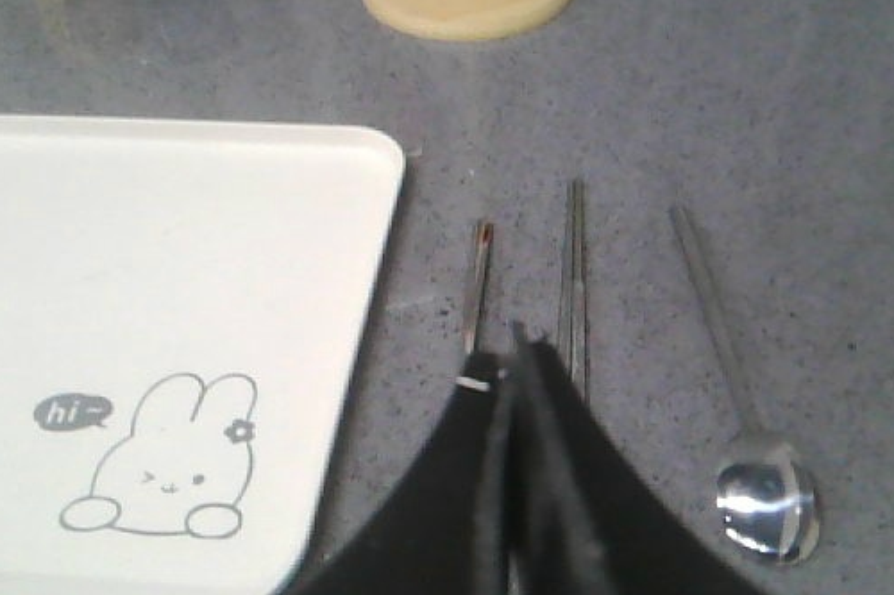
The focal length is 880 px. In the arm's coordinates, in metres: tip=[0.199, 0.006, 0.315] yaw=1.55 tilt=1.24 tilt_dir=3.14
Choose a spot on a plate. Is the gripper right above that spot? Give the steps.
Plate: at (152, 284)
Going straight down, the gripper lands: below the image
Offset right in the image ≈ -0.178 m
Offset up in the image ≈ 0.214 m
Image right, in the arm's axes = (cos(yaw), sin(yaw)) = (cos(1.55), sin(1.55)) = (0.021, 1.000)
Image up, in the arm's axes = (-sin(yaw), cos(yaw)) = (-1.000, 0.021)
Move = offset right · image right + offset up · image up = -0.178 · (0.021, 1.000) + 0.214 · (-1.000, 0.021) = (-0.218, -0.174) m
New position = tip + move = (0.199, 0.006) + (-0.218, -0.174) = (-0.019, -0.168) m
Length of the move = √((-0.218)² + (-0.174)²) = 0.279 m
Lined up (within 0.02 m)? 0.279 ≥ 0.02, so no
